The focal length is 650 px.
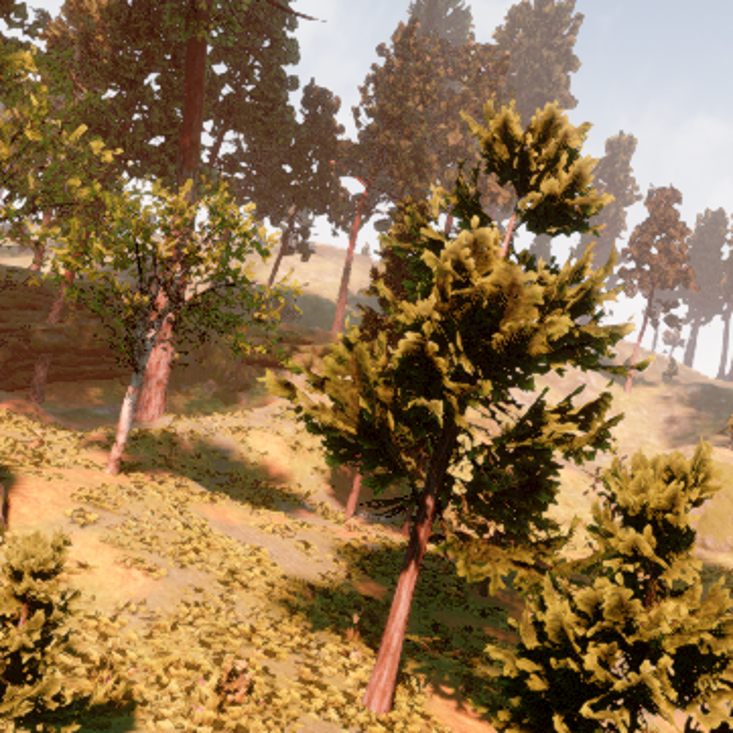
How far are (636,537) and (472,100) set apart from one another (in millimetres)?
69344

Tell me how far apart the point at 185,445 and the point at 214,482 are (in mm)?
3586

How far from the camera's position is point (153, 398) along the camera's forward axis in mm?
35199

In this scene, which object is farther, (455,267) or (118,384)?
(118,384)

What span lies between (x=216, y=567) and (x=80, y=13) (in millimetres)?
57498

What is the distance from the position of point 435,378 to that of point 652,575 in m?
5.96

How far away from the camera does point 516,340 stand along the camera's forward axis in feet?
39.4

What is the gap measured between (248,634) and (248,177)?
190 ft

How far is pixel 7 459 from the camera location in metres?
21.8

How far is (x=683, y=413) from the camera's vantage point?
67654mm

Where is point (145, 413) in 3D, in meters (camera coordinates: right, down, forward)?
(-11.34, 2.39, 34.95)

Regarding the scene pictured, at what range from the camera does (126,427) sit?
2235 cm

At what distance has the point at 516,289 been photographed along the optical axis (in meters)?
12.1

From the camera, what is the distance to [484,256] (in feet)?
41.5

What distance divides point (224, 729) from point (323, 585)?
808cm

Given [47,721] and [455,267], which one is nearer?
[47,721]

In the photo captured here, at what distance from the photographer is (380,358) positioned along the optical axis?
1289 cm

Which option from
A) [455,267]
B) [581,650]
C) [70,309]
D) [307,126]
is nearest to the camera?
[581,650]

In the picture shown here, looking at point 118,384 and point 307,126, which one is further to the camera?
point 307,126

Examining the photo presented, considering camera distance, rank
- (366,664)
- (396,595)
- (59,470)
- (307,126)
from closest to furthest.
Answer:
1. (396,595)
2. (366,664)
3. (59,470)
4. (307,126)

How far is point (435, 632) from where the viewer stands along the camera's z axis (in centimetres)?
1936

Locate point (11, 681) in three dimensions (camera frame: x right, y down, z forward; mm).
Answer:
(-4693, 4193, 9170)

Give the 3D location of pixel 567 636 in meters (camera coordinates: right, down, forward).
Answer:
(2.05, 2.72, 6.44)
